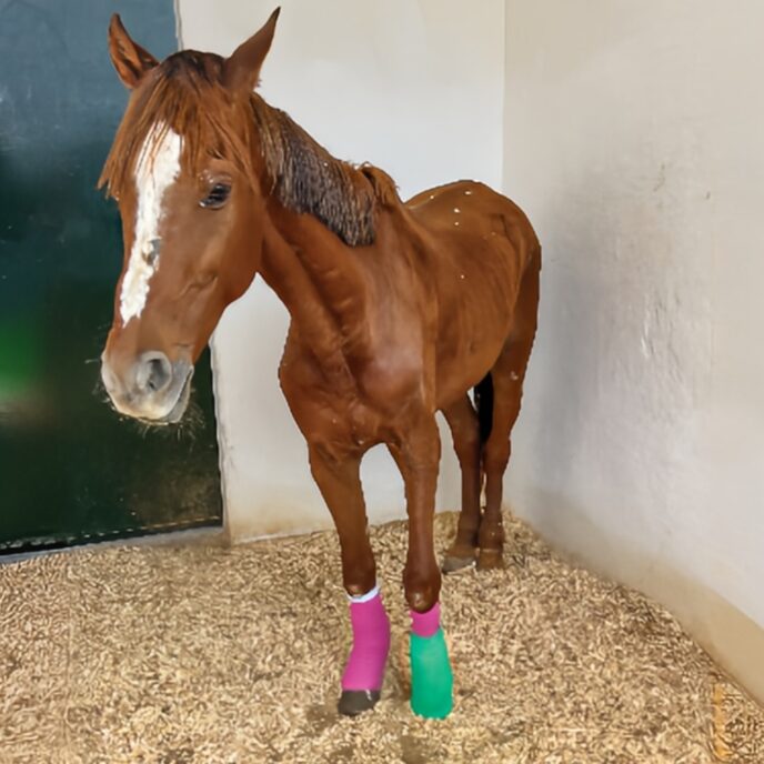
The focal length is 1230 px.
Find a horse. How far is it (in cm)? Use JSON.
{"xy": [343, 309], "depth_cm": 321.5}
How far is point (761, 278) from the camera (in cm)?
334.9
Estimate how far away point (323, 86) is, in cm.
431.9
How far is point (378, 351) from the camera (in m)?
3.252
